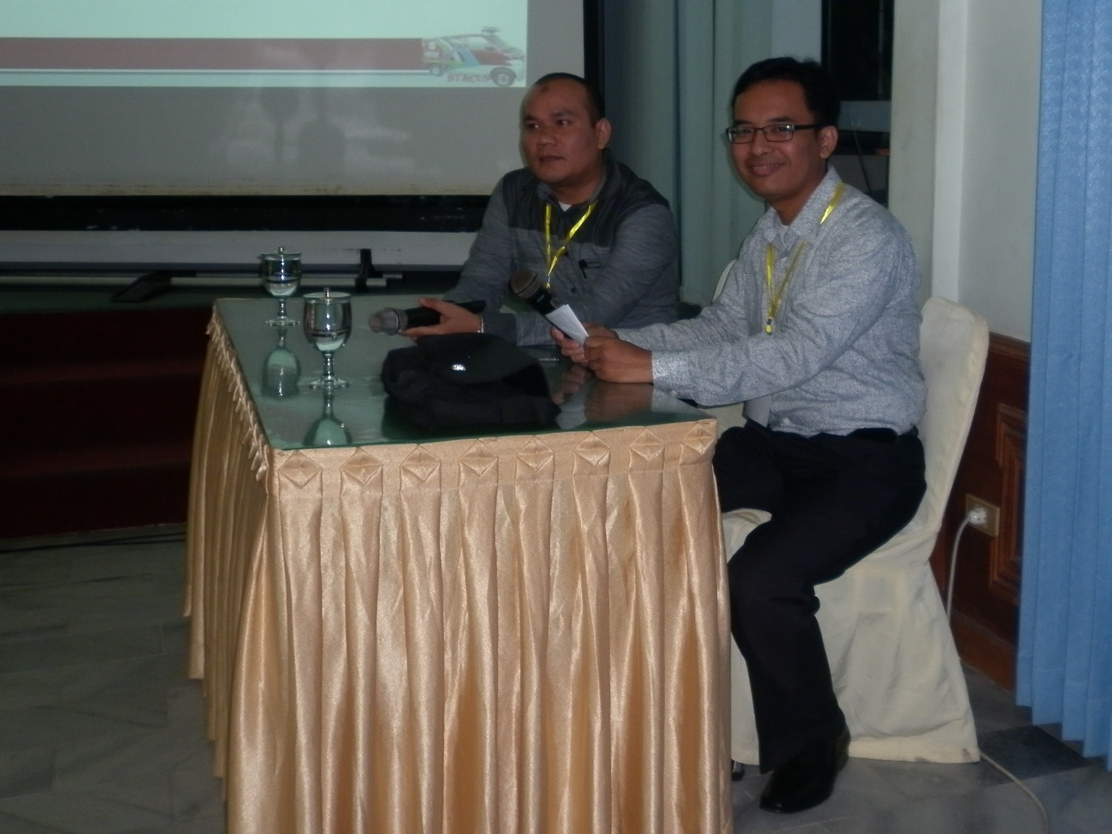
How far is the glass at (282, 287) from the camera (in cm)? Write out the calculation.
Opposite edges: (280, 246), (280, 332)
True size parallel to the image plane ≈ 18.9 cm
Apparent size = 332 - 246 = 86 px
Focal length ≈ 1370 px
Depth = focal length × true size / apparent size = 1370 × 18.9 / 86 = 301.1 cm
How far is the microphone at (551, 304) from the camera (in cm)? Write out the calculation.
Opposite edges: (512, 274), (587, 335)
True size parallel to the image plane ≈ 17.6 cm
Apparent size = √((587 - 512)² + (335 - 274)²) = 97 px
Depth = focal length × true size / apparent size = 1370 × 17.6 / 97 = 248.6 cm
